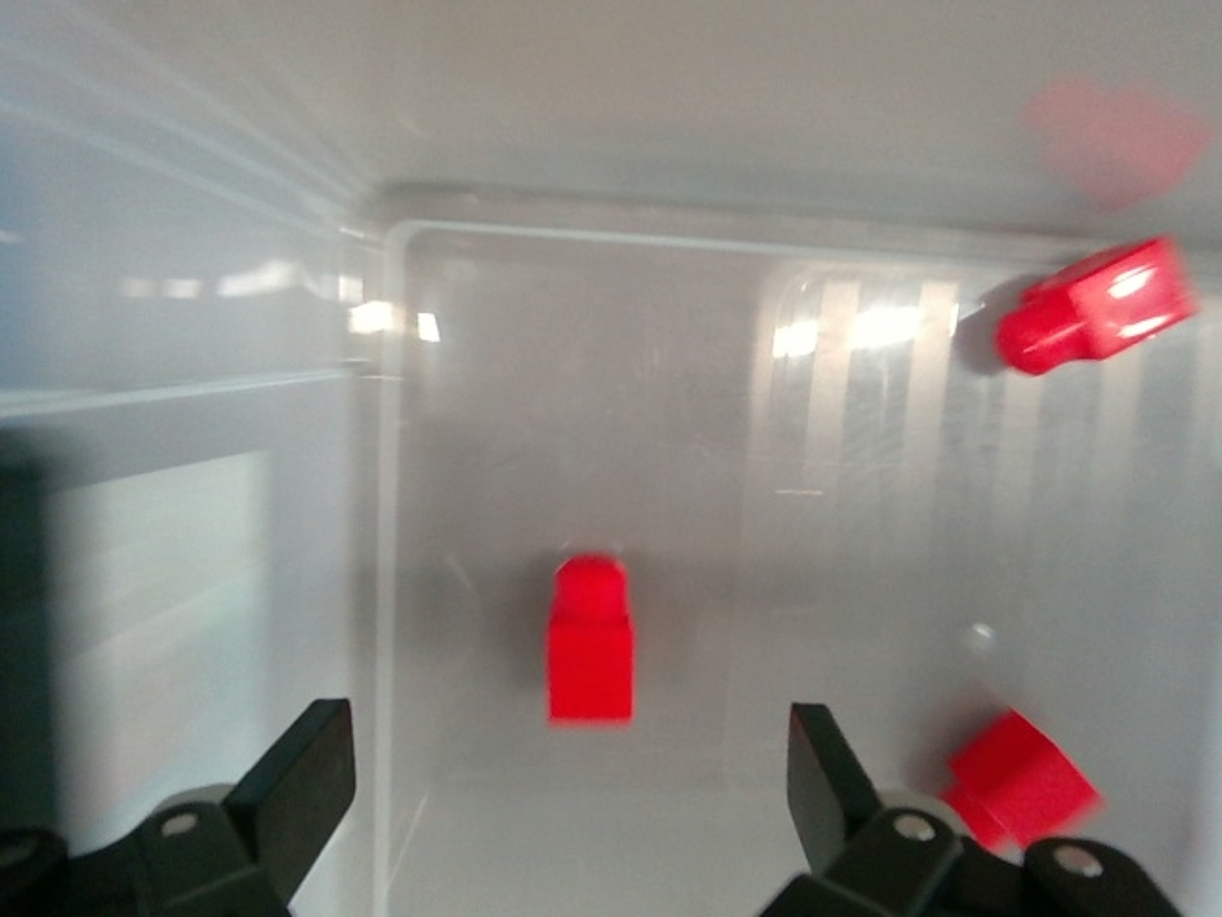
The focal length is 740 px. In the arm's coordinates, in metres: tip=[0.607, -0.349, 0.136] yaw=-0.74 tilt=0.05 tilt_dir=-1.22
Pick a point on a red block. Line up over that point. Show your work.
Red block: at (592, 640)
Where the gripper would land: (576, 606)
Error right in the image ≈ 0.006 m
Error up in the image ≈ -0.011 m
Image right, in the arm's axes = (cos(yaw), sin(yaw)) = (cos(-0.74), sin(-0.74)) = (0.738, -0.674)
Image up, in the arm's axes = (-sin(yaw), cos(yaw)) = (0.674, 0.738)
Move = error right × image right + error up × image up = 0.006 × (0.738, -0.674) + (-0.011) × (0.674, 0.738) = (-0.003, -0.012) m
Goal = tip + move = (0.607, -0.349) + (-0.003, -0.012) = (0.604, -0.361) m
Distance to move = √((-0.003)² + (-0.012)²) = 0.012 m
Lined up to begin with (within 0.02 m)? 0.012 < 0.02, so yes
